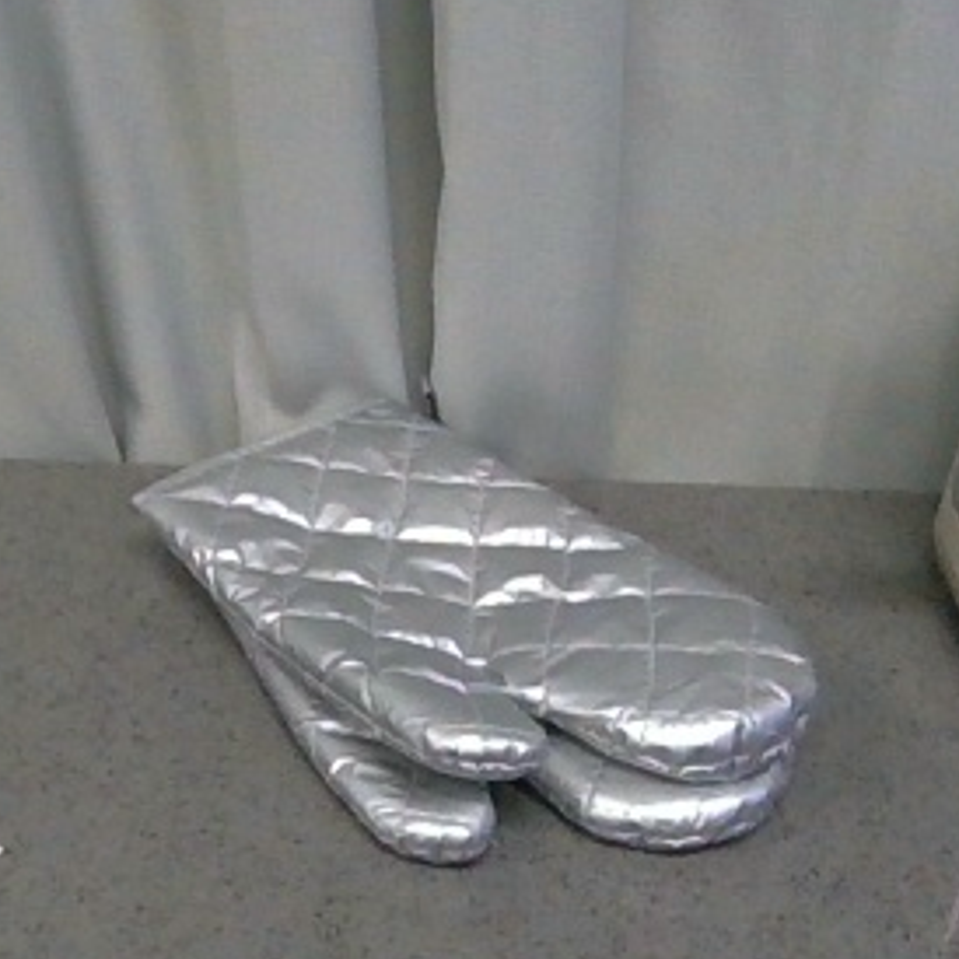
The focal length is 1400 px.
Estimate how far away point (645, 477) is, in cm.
69.1
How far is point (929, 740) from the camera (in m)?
0.530
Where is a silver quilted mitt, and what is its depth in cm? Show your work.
Pixel: (425, 607)
Opposite edges: (150, 491), (754, 823)
Span in pixels = sqrt((754 - 150)^2 + (823 - 491)^2) = 689 px
True span ≈ 27.3 cm
Depth = focal length * true span / span in pixels = 1400 * 27.3 / 689 = 55.5 cm
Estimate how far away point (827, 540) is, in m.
0.646
